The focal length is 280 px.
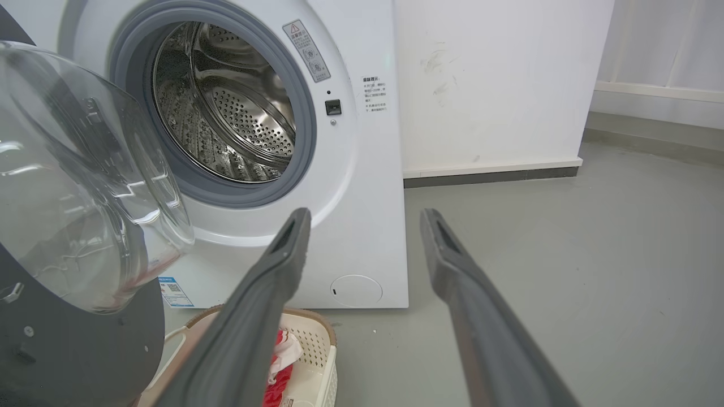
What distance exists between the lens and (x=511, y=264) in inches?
28.74

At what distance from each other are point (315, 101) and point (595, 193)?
1.013 metres

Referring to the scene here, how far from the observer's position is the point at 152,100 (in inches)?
19.99

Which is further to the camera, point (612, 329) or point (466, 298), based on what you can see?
point (612, 329)

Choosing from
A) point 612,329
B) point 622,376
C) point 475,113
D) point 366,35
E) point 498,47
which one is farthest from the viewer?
point 475,113

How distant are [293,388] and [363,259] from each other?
28.2cm

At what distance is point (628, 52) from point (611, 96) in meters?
0.187

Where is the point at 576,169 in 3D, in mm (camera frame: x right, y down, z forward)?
(800, -124, 1014)

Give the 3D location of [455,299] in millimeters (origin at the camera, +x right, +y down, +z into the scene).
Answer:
(28, 27, 80)

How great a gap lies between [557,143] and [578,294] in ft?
1.871

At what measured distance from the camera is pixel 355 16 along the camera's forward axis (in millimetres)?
336

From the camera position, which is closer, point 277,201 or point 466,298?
point 466,298

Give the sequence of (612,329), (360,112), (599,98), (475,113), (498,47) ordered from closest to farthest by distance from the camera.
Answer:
(360,112) < (612,329) < (498,47) < (475,113) < (599,98)

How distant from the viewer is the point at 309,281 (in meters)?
0.604

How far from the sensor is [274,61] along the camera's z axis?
15.24 inches

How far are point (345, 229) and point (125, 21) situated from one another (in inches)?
17.91

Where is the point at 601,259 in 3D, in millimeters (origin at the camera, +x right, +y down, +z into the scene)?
(621, 145, 699)

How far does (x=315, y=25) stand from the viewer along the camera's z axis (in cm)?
35.7

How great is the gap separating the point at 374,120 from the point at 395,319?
1.511 ft

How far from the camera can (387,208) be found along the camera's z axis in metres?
0.483

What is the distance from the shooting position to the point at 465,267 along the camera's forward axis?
0.082 m

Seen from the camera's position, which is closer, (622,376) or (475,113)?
(622,376)

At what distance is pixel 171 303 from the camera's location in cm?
70.3
